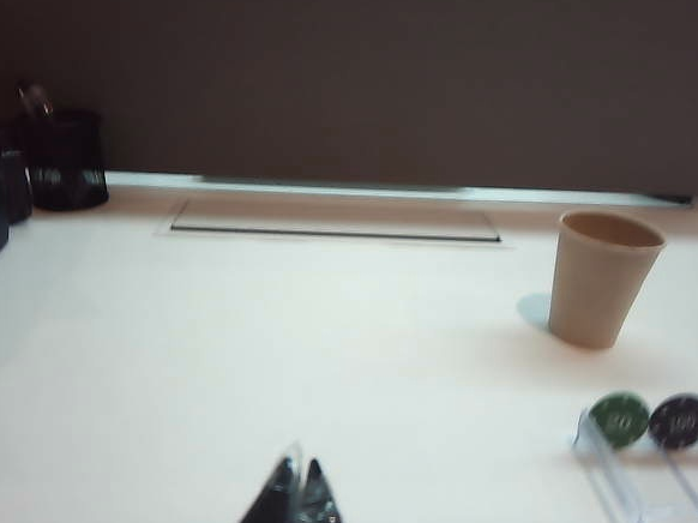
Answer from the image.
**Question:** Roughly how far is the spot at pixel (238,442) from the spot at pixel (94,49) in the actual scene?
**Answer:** 0.506 m

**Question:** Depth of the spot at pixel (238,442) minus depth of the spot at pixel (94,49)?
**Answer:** -0.293 m

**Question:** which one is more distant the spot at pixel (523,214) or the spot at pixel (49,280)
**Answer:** the spot at pixel (523,214)

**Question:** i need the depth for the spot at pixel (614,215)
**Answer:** 0.442 m

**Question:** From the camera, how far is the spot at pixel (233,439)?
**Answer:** 0.330 m

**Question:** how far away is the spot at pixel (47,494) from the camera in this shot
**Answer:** 0.289 m

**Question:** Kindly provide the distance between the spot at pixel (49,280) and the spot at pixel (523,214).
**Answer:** 0.539 m

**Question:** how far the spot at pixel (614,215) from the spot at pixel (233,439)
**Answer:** 0.339 m

